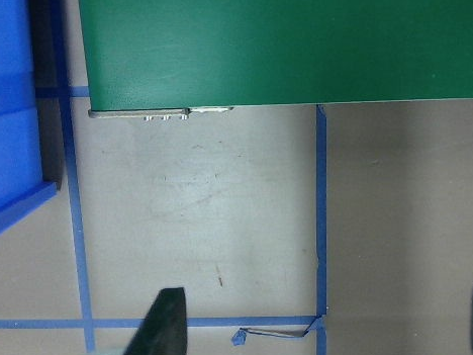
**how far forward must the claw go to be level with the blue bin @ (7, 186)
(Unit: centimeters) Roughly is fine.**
22 cm

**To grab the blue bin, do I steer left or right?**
left

